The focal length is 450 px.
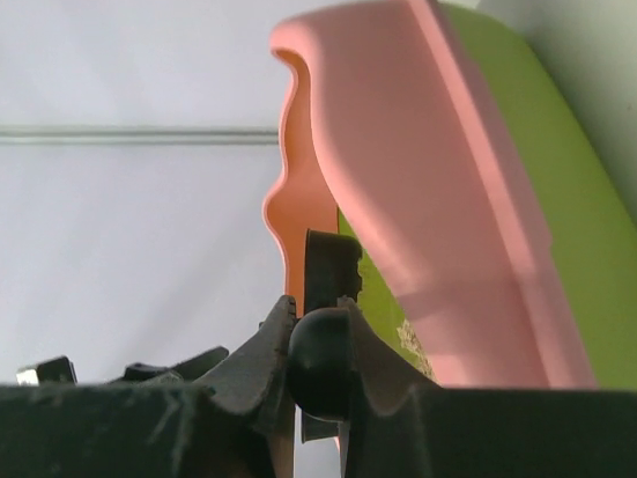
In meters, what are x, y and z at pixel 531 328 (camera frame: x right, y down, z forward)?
(0.073, 0.030, 0.152)

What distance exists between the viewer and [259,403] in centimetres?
6.5

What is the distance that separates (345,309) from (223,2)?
56.7cm

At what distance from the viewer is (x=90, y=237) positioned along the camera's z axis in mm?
860

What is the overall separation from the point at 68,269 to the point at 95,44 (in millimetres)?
416

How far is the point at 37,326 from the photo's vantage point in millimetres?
811

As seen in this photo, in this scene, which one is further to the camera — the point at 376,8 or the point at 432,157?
the point at 376,8

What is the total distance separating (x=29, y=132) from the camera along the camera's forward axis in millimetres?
868

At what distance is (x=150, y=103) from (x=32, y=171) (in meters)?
0.29

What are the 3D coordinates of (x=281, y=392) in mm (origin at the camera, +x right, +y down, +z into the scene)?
(-7, 28, 80)

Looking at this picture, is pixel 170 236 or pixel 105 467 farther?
pixel 170 236

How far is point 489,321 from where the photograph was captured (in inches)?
6.06

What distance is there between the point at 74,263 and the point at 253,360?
0.88 metres

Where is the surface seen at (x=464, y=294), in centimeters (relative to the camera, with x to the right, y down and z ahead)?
(5.2, 2.0, 15.9)

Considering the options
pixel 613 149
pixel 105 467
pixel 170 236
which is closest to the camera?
pixel 105 467

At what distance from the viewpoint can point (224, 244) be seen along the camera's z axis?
899mm

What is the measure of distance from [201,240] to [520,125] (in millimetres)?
767

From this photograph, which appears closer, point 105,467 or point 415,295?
point 105,467

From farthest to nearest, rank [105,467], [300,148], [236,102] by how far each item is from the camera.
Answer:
[236,102], [300,148], [105,467]

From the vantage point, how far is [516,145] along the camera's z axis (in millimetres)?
188

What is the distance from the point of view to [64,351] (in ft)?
2.66

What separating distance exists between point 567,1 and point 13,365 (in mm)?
943

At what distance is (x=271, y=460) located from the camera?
0.06 meters
